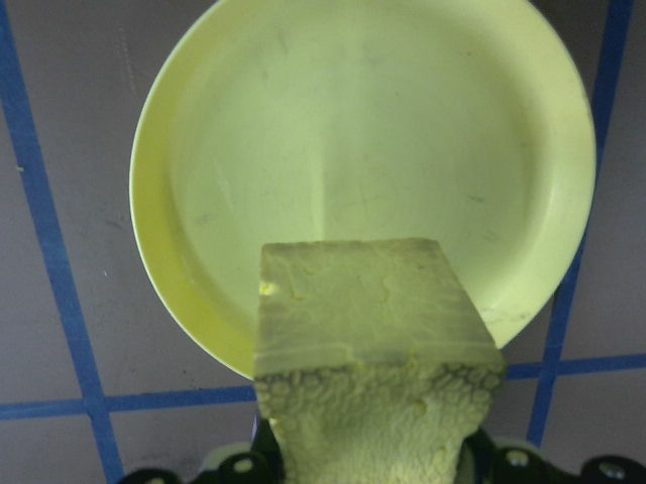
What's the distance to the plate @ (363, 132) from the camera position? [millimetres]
193 mm.
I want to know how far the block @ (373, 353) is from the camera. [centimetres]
11.1 cm.
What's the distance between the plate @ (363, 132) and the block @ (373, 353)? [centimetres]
10.9 cm.
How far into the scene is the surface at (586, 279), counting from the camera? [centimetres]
23.5 cm.
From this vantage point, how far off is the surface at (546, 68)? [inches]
7.1 in.
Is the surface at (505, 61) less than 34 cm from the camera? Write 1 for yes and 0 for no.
1
